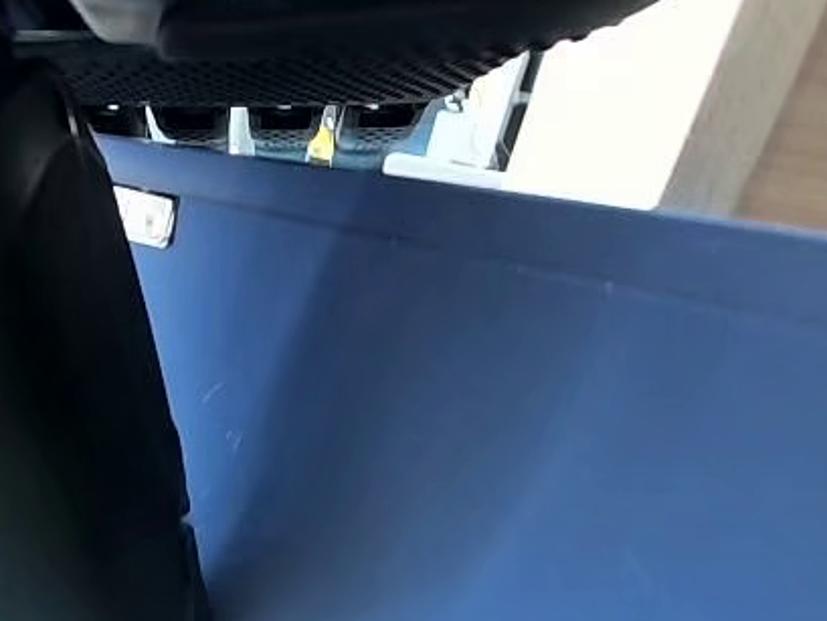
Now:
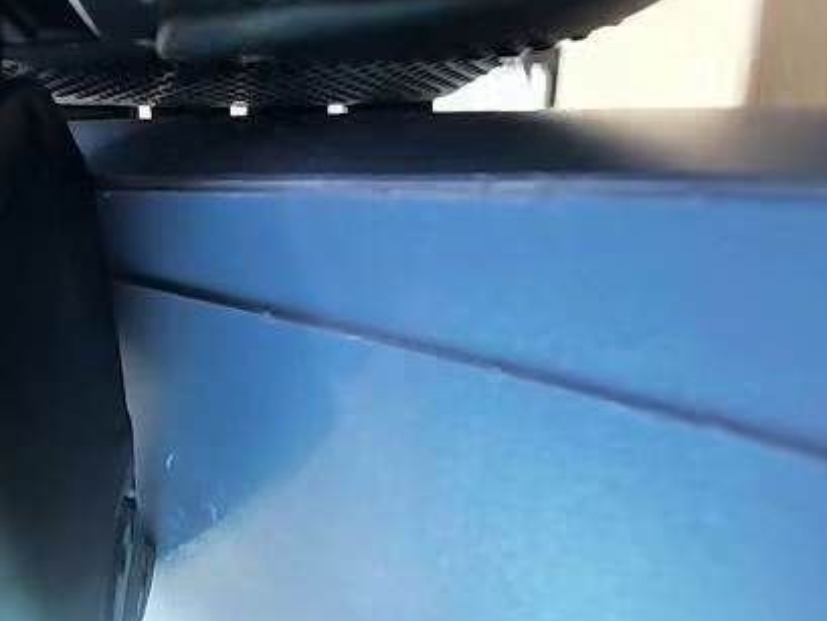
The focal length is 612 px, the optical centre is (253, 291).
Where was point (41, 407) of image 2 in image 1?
on the gripper
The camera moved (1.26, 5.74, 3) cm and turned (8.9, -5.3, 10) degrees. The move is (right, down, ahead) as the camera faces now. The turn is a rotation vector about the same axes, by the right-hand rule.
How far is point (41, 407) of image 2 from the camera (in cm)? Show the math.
Match in image 1: it moves with the camera, so can't triangulate
Depth ~ 6.2 cm
